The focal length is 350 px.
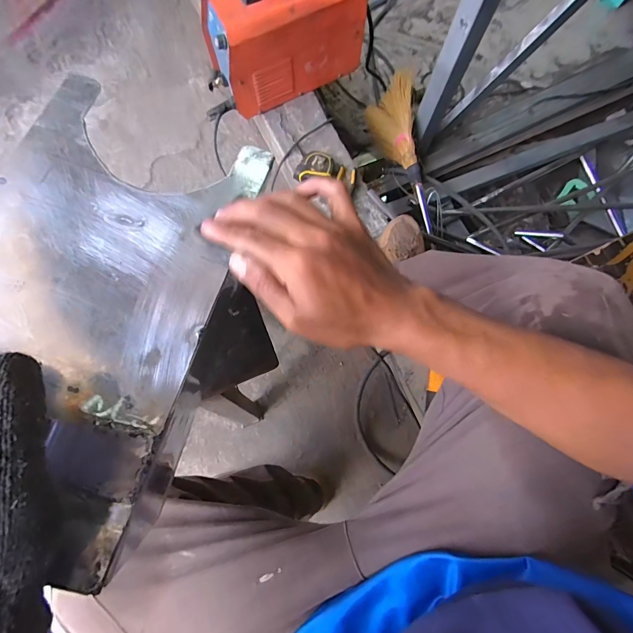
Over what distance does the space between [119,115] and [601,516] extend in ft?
4.121

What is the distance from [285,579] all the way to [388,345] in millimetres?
263

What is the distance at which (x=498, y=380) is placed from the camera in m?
0.242

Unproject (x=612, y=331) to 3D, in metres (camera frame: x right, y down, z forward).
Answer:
(0.236, 0.012, 0.278)

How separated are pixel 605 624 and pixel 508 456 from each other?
0.132 meters

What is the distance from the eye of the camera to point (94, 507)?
21.4cm

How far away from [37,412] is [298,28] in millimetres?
828

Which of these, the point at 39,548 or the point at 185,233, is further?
the point at 185,233

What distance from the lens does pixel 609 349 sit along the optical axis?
278mm

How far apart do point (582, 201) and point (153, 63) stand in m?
1.364

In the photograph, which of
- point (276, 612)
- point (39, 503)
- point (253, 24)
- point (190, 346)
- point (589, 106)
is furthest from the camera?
point (589, 106)

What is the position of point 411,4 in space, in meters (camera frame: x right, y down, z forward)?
(0.378, -1.237, 1.381)

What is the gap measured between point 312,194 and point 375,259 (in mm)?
75

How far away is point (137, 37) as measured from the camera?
1014mm

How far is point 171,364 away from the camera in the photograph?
0.248 metres

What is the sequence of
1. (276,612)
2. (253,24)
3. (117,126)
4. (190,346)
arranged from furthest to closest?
(117,126) → (253,24) → (276,612) → (190,346)

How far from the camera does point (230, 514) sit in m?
0.398

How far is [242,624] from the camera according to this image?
335mm

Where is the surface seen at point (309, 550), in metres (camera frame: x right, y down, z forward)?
(-0.007, 0.234, 0.348)

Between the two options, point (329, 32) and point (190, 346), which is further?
point (329, 32)

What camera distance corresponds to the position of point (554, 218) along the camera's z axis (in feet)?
3.952

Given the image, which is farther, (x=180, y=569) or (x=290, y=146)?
(x=290, y=146)

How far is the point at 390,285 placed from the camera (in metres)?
0.252
